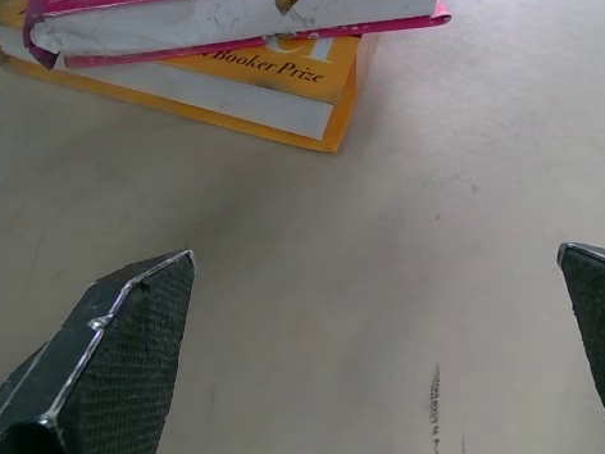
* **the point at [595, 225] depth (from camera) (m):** 0.191
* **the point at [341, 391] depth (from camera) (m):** 0.159
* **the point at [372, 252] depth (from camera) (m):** 0.185
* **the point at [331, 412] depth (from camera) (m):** 0.155
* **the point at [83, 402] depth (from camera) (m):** 0.063
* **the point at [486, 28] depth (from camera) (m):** 0.250
